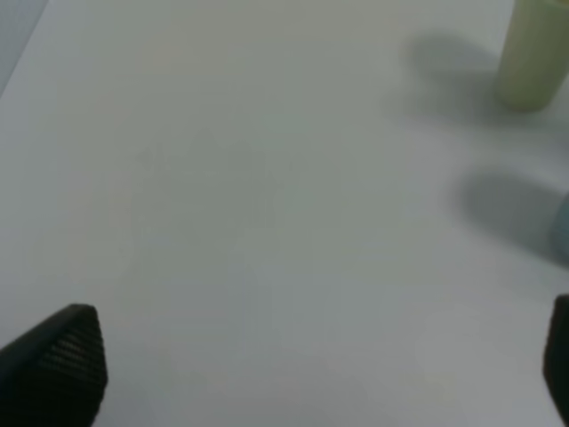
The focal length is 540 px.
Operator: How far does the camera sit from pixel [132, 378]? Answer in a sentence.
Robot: The camera sees pixel [132, 378] at a depth of 12 inches.
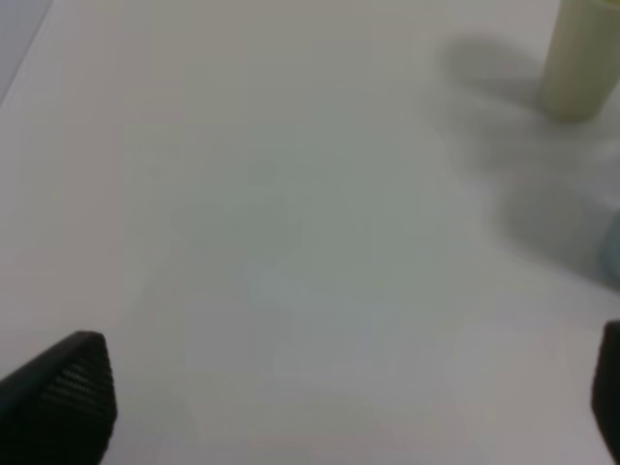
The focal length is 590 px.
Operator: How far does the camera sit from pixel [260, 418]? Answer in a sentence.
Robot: The camera sees pixel [260, 418] at a depth of 12 inches.
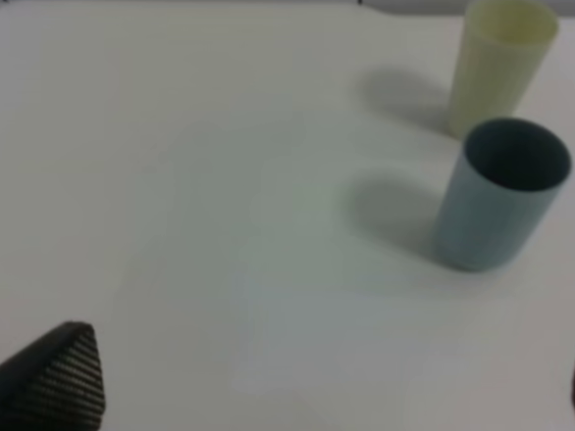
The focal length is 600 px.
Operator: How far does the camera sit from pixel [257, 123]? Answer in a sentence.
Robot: The camera sees pixel [257, 123] at a depth of 20 inches.
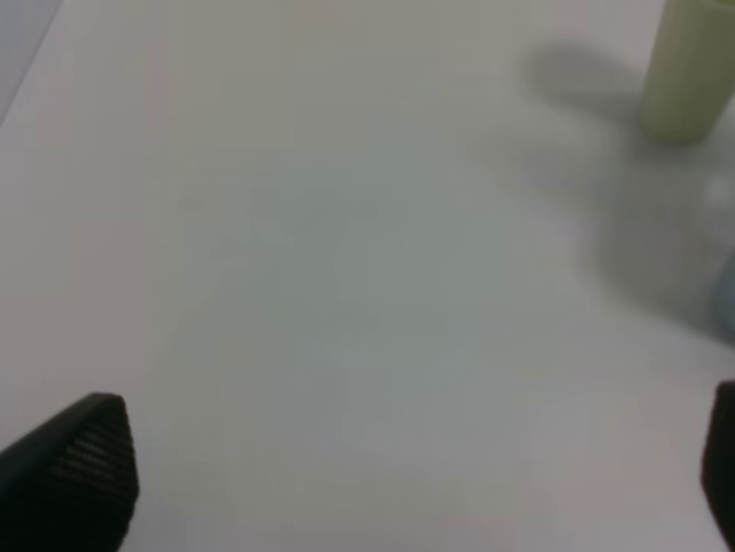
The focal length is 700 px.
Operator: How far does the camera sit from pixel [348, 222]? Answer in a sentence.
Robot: The camera sees pixel [348, 222] at a depth of 16 inches.
